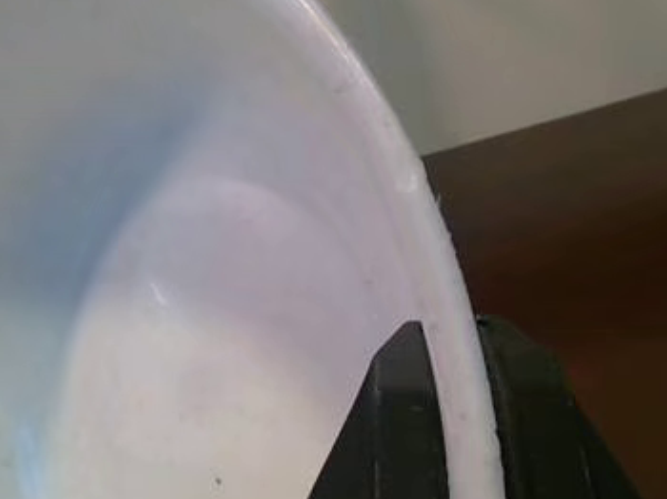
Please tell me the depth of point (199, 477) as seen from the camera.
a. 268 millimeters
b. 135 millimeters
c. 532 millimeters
b.
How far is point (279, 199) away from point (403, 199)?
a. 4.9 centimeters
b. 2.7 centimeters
a.
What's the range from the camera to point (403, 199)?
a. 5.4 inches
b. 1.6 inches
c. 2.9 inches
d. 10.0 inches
c.
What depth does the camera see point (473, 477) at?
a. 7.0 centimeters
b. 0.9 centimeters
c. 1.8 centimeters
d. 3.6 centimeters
a.
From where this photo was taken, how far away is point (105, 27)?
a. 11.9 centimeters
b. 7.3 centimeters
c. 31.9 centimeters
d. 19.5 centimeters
a.
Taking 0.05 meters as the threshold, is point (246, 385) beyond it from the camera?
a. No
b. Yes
b.
